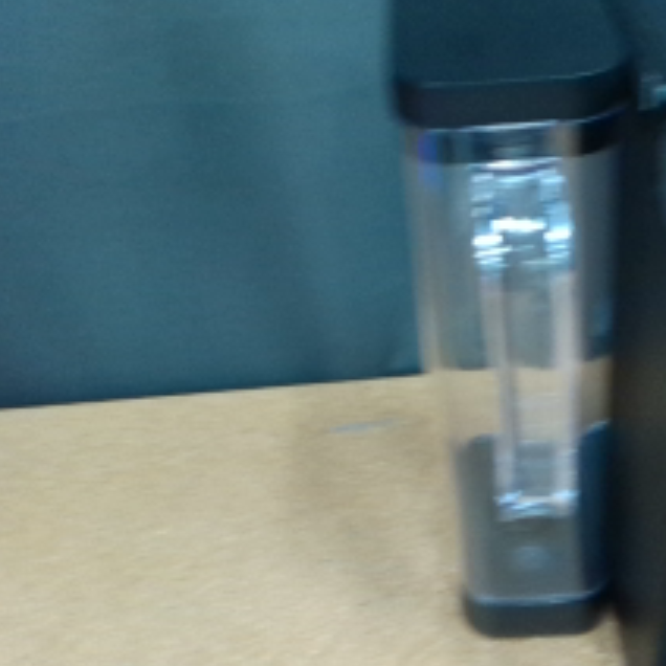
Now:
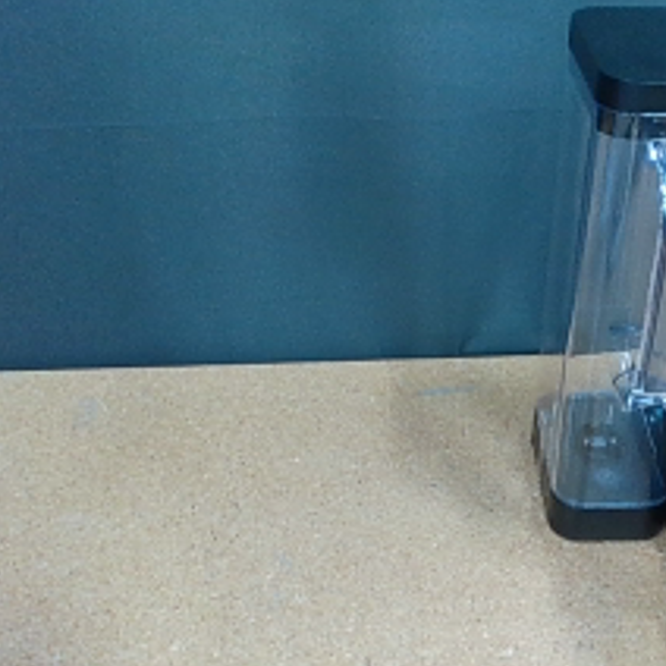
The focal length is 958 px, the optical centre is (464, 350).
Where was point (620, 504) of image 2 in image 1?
[544, 597]
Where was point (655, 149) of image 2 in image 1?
[475, 178]
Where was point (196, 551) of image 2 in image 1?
[25, 665]
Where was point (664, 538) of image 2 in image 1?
[606, 631]
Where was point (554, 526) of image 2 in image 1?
[469, 617]
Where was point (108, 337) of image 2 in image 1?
out of view
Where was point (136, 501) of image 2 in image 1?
out of view
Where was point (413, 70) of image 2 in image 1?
[262, 37]
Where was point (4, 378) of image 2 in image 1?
out of view
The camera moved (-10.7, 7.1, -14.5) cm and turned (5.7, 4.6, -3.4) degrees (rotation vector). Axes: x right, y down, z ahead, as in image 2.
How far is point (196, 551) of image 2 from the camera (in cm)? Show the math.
Match in image 1: (25, 665)
Lens distortion: small
Corrected for the turn = (25, 665) rotated by (-5.7, -4.6, 3.4) degrees = (-114, 759)
Disparity in x = -114 - 196 = -310 px
Pixels from centre = -114 - 464 = -578 px
Depth = (focal length · move right - pixels from centre · move ahead) / disparity = (958 · (-10.7) - (-578) · (-14.5)) / (-310) = (-10250.6 - 8381) / (-310) = -18631.6 / (-310) = 60.1 cm
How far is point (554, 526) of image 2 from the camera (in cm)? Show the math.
Match in image 1: (469, 617)
Lens distortion: small
Corrected for the turn = (469, 617) rotated by (-5.7, -4.6, 3.4) degrees = (371, 722)
Disparity in y = 722 - 526 = 196 px
Pixels from centre = 722 - 350 = 372 px
Depth = (focal length · move down - pixels from centre · move ahead) / disparity = (958 · 7.1 - 372 · (-14.5)) / 196 = (6801.8 - (-5394)) / 196 = 12195.8 / 196 = 62.2 cm
